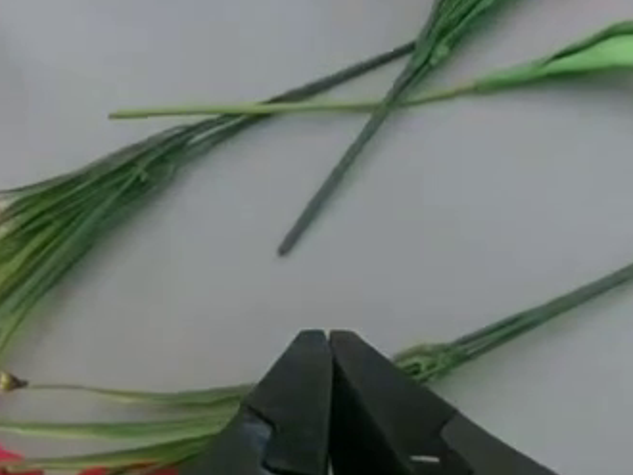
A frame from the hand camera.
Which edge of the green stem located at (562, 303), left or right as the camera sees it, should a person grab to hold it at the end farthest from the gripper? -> right
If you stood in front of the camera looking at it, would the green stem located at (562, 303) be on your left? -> yes
